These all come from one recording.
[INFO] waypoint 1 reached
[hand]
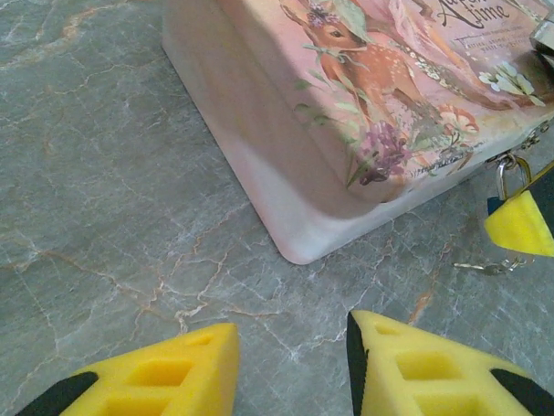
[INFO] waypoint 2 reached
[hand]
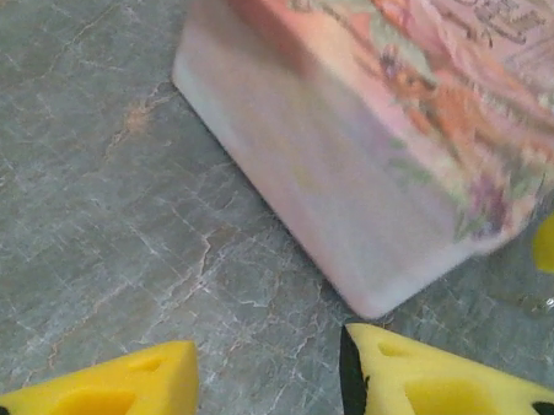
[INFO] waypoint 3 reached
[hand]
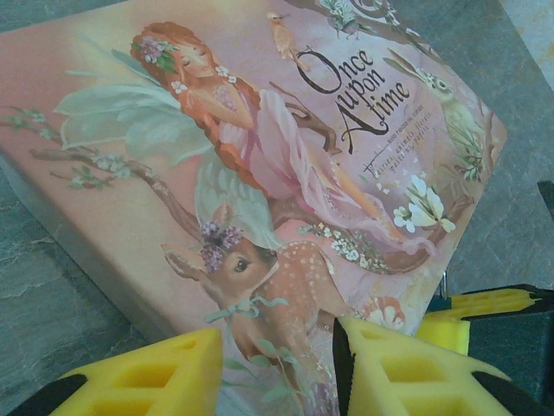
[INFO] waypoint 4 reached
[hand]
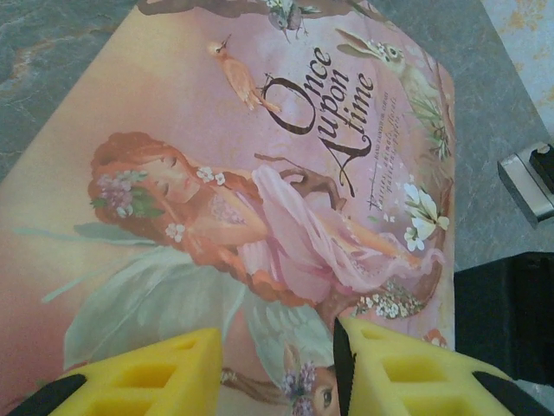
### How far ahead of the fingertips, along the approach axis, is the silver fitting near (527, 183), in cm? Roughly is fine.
11

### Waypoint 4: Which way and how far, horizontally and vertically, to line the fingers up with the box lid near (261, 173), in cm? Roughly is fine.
left 1, then up 3

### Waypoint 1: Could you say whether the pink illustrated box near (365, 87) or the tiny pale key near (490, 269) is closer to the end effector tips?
pink illustrated box

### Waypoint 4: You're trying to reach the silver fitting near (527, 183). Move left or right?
right

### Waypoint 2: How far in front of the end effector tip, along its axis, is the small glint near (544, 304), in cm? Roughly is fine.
16

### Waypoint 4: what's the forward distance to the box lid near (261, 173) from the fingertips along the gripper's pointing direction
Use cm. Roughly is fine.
5

